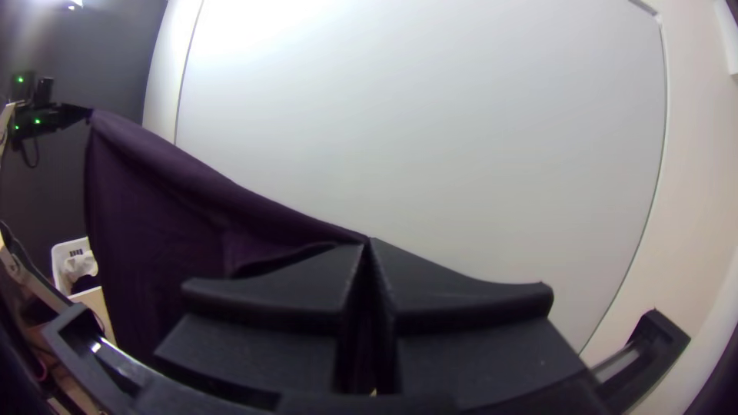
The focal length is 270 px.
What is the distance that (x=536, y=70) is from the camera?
18.27 inches

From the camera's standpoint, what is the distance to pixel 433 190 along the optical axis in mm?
592

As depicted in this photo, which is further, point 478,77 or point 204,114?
point 204,114

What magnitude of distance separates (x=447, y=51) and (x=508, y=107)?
186 mm

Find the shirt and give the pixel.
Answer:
(161,208)

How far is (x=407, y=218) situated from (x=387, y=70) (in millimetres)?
360

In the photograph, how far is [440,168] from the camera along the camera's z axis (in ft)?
1.904

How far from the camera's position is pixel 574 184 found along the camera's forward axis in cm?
44.3

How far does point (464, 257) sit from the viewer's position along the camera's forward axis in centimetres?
57.8

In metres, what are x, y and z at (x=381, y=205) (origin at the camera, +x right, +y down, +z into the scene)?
(0.030, 0.072, 0.647)

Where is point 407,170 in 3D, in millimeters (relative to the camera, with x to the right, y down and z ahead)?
(87, -12, 611)

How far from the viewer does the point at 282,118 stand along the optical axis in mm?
719

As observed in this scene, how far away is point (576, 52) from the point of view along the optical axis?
41.4cm

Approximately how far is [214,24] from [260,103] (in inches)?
19.08

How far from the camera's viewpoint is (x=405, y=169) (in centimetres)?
61.1

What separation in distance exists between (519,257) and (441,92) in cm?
41.9

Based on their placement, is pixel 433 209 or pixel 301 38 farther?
pixel 301 38

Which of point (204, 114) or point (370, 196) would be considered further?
point (204, 114)
